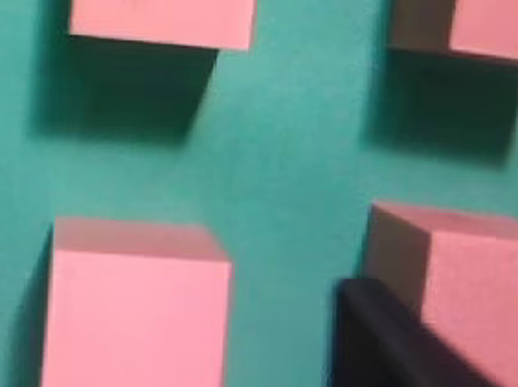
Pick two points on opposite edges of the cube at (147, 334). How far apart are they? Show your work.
True size ≈ 3.0 cm
Endpoints: (43, 327), (226, 340)
Size in the image = √((226 − 43)² + (340 − 327)²) = 183 px
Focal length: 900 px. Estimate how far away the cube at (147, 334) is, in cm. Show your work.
Distance = focal length × true size ÷ size in the image = 900 × 3.0 ÷ 183 = 14.8 cm
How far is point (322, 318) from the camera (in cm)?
10.2
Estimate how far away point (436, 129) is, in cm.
18.0
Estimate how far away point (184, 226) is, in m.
0.175
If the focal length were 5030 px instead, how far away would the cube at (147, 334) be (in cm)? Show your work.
Distance = focal length × true size ÷ size in the image = 5030 × 3.0 ÷ 183 = 82.5 cm
